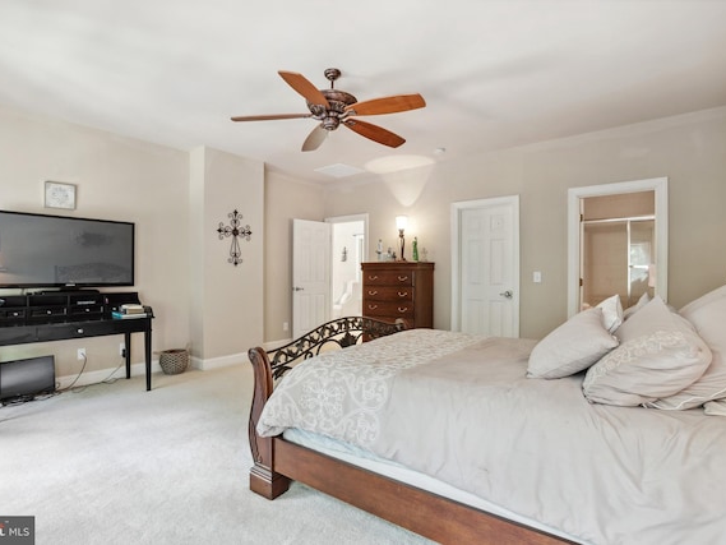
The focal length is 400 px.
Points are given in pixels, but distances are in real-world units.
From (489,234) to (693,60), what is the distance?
2457 millimetres

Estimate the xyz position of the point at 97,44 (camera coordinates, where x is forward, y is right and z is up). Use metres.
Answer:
(2.50, -1.70, 1.46)

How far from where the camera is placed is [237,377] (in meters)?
4.19

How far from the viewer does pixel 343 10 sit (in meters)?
2.20

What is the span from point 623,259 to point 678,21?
14.9 ft

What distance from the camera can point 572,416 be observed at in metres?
1.32

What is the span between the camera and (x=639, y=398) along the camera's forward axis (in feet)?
4.38

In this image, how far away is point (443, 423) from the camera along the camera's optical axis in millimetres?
1497

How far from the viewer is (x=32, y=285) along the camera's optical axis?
134 inches

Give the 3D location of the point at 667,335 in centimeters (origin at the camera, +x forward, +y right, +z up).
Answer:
(134, 101, -21)

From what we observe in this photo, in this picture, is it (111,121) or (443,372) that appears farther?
(111,121)

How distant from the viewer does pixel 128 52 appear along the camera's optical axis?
2598 mm

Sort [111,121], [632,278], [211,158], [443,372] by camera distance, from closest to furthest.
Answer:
[443,372]
[111,121]
[211,158]
[632,278]

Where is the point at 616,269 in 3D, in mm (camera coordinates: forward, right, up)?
(6183, 3893, 39)

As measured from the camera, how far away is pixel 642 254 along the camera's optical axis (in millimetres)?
5942

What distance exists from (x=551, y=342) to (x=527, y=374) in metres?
0.18

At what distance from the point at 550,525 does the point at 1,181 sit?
460 cm

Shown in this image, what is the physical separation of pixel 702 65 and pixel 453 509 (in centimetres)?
336

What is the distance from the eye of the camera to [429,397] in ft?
5.12

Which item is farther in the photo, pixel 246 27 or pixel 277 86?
pixel 277 86

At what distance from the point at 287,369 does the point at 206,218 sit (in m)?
2.92

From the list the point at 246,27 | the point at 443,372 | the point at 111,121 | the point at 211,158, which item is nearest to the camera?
the point at 443,372

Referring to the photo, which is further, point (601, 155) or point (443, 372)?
point (601, 155)
